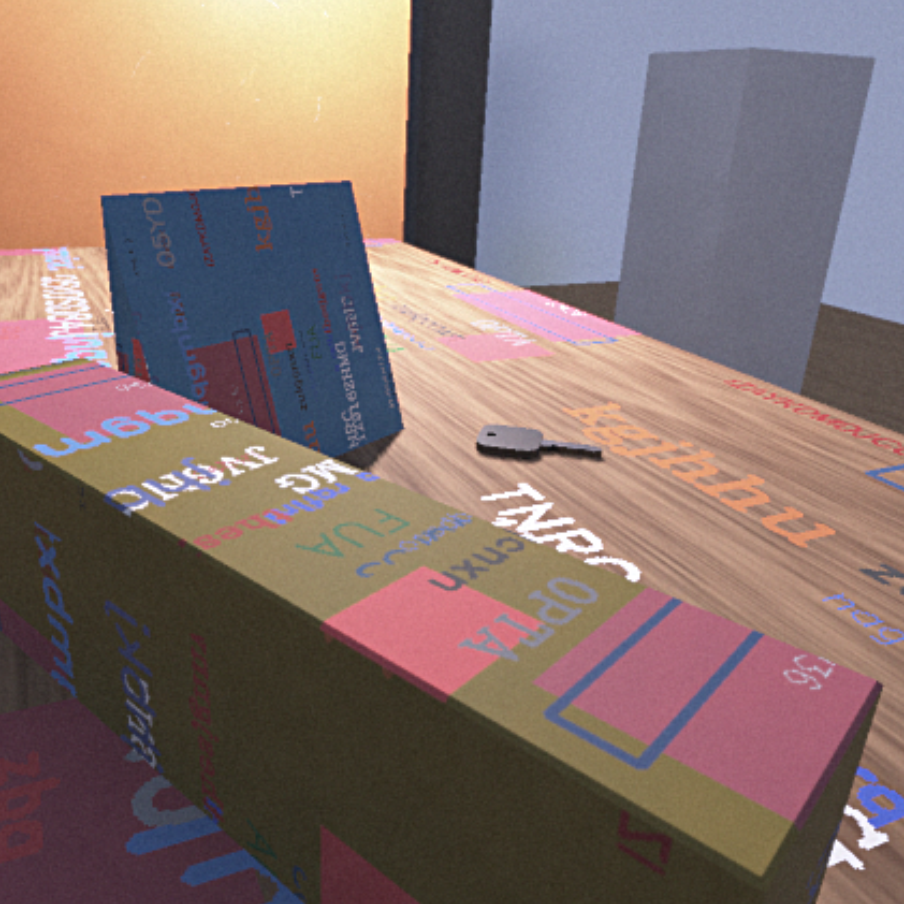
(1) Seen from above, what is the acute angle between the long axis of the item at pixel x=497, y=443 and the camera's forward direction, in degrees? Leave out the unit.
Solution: 79
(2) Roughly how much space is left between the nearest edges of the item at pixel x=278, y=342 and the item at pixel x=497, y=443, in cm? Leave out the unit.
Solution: 3.2
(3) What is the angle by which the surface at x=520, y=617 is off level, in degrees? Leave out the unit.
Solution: 0
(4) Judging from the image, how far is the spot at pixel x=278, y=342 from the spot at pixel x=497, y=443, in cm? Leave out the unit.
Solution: 9.4
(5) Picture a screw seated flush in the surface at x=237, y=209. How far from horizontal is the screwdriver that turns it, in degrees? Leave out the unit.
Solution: 18
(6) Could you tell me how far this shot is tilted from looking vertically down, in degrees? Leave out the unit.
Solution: 68
